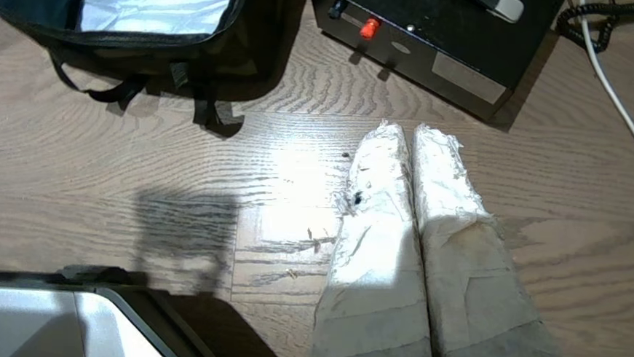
**Is the case at (442, 15) nearer the camera than point (92, 88) is? (yes/no)**
yes

**Let me know the depth of the bag at (139, 55). In cm, please.**
57.2 centimeters

**What distance separates point (351, 103) from the camera (cm)?**
67.9 centimeters

**depth from camera for point (239, 312)
In cm, please.**
65.5 centimeters

**distance point (333, 186) and the bag at (139, 55)
In cm, please.**
29.5 centimeters

**What's the distance between the case at (442, 15) and point (92, 88) (cm)?**
51.5 centimeters

**How far does the camera sit from point (84, 36) (cm)?**
55.3 centimeters

**Any idea how far point (55, 295) is from point (239, 312) (cm)?**
28.3 centimeters

